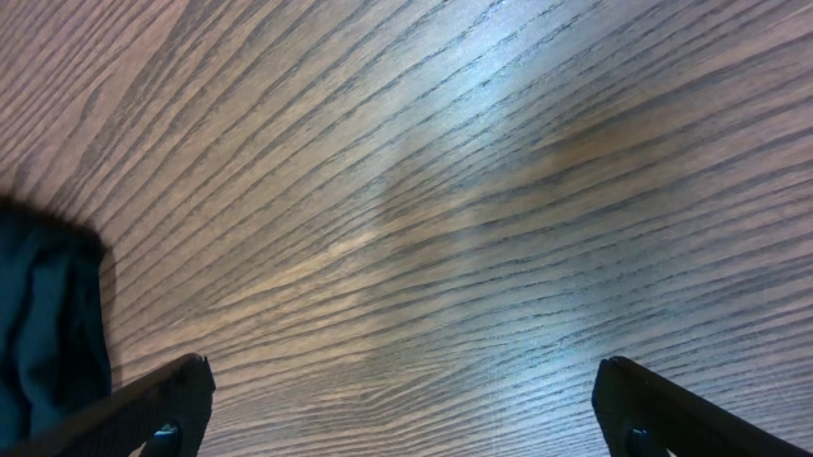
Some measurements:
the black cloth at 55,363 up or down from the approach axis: down
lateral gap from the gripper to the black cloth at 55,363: left by 228 mm
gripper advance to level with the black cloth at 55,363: 132 mm
